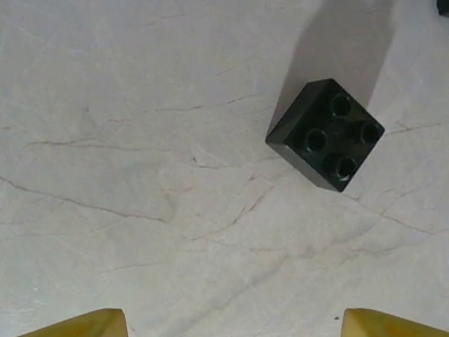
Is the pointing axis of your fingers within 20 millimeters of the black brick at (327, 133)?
Nope.
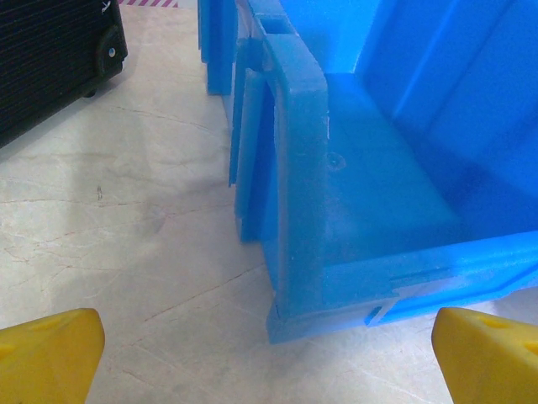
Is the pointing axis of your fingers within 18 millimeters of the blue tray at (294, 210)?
Nope.
